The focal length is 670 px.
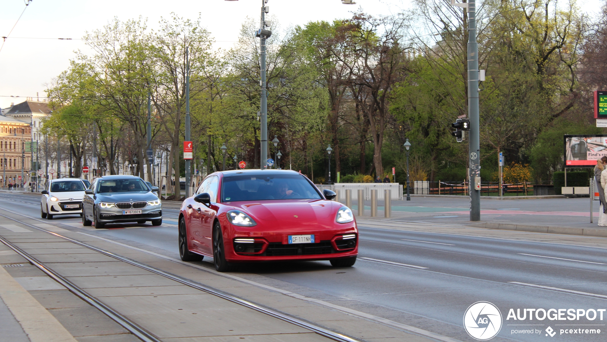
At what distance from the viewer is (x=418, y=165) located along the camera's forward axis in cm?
5931

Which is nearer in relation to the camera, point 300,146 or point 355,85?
point 355,85

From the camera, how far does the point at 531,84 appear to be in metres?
51.2

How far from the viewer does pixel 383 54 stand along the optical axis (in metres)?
55.9

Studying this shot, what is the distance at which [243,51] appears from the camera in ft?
165

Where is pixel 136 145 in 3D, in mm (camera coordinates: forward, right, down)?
(76562, -19000, -2947)

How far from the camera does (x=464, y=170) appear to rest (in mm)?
60656

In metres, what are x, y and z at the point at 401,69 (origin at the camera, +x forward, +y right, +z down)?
(57.69, 8.42, -8.65)

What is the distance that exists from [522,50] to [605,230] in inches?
1504

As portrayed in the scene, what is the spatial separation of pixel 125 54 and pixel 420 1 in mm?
22679

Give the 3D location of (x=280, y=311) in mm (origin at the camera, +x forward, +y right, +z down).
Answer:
(6816, -231, 1423)

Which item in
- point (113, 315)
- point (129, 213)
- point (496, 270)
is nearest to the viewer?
point (113, 315)

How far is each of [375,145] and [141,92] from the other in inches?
837

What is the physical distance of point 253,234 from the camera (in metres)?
9.43

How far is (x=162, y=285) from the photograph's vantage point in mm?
8680

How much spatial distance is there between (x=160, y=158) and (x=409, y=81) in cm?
3077

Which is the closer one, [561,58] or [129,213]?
[129,213]

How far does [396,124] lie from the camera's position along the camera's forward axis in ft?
226

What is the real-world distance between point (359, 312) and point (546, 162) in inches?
1889

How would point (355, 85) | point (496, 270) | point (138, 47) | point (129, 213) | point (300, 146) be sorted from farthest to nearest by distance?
1. point (300, 146)
2. point (355, 85)
3. point (138, 47)
4. point (129, 213)
5. point (496, 270)

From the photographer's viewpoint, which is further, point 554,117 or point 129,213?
point 554,117

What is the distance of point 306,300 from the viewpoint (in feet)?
24.6

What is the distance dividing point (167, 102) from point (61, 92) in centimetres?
1207
